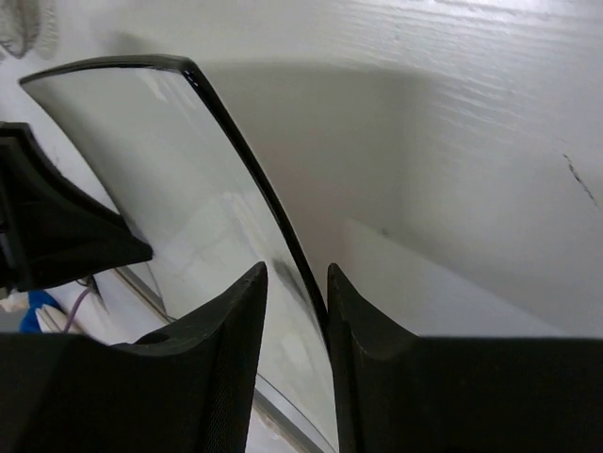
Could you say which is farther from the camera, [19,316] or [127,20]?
[19,316]

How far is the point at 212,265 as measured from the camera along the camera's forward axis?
241 mm

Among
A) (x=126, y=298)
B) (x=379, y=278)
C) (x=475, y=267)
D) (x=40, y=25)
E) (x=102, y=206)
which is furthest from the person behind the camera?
(x=126, y=298)

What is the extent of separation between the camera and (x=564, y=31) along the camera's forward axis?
0.096 m

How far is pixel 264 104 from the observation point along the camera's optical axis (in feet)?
0.578

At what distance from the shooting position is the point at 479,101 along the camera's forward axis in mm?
115

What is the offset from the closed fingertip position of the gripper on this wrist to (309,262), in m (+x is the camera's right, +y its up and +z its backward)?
(0.006, -0.002, -0.048)

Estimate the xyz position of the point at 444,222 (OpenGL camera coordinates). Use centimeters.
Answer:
(5.0, 0.1, -13.8)

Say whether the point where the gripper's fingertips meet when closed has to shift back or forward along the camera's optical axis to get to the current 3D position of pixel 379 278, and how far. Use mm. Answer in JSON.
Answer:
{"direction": "forward", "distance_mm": 21}

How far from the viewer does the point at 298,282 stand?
18.8 cm

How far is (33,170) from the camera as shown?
0.750 feet

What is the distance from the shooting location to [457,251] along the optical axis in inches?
5.48

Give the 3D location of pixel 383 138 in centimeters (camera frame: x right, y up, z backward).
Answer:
(2.8, 3.3, -14.2)

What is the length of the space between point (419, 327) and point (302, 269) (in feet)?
0.197

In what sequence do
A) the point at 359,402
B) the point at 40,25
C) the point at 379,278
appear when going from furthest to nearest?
1. the point at 40,25
2. the point at 379,278
3. the point at 359,402

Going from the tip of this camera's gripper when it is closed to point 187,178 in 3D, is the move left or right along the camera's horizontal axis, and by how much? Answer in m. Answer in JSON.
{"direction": "left", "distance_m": 0.059}

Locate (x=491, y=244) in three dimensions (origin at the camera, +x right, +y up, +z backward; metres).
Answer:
(0.064, -0.007, -0.130)

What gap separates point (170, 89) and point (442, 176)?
0.121 meters

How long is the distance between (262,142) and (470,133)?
4.01 inches

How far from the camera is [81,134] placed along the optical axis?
24.1 centimetres

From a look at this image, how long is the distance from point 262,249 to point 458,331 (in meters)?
0.100

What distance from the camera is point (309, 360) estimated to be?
23.0cm

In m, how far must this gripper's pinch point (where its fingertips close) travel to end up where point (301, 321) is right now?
0.071

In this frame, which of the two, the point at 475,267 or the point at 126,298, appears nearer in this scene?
the point at 475,267

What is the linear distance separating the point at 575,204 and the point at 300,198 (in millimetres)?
113

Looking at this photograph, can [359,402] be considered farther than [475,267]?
No

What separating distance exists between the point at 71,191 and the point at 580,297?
301 millimetres
